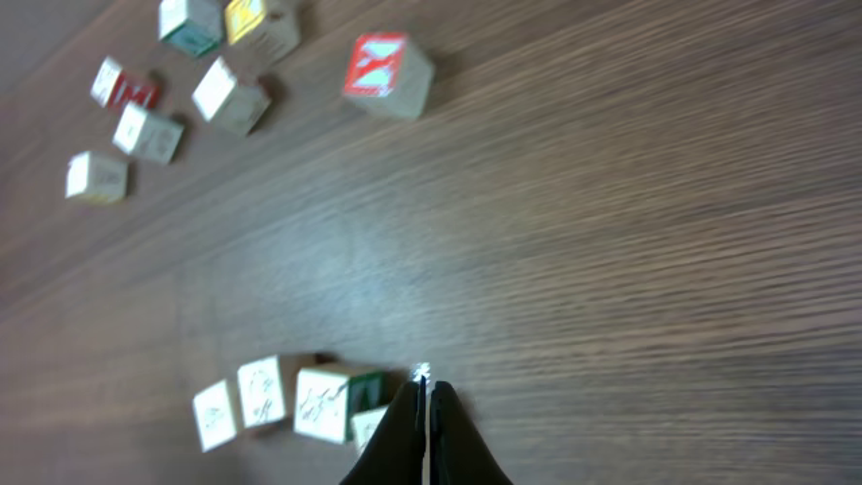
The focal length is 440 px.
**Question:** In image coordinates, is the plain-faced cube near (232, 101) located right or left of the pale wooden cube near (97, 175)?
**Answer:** right

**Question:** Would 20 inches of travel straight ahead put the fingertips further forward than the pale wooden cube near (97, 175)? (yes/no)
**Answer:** yes

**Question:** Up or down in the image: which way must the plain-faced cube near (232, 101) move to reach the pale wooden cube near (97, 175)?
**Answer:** down

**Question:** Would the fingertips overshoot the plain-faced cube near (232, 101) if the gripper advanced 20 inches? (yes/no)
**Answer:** yes

